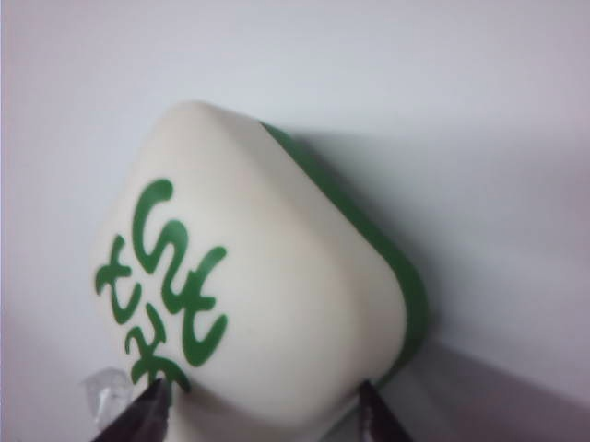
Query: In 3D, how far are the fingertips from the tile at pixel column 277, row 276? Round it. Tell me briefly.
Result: The tile at pixel column 277, row 276 is located 1 in from the end effector's fingertips.
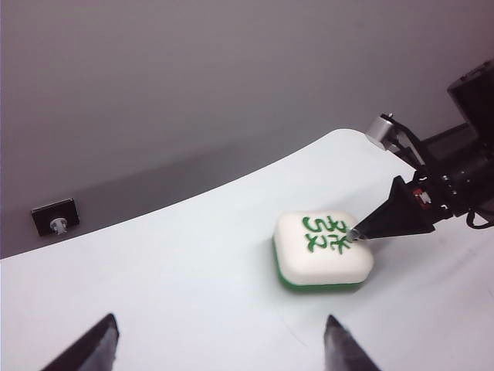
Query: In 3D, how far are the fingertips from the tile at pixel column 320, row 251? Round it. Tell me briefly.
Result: The tile at pixel column 320, row 251 is located 11 in from the end effector's fingertips.
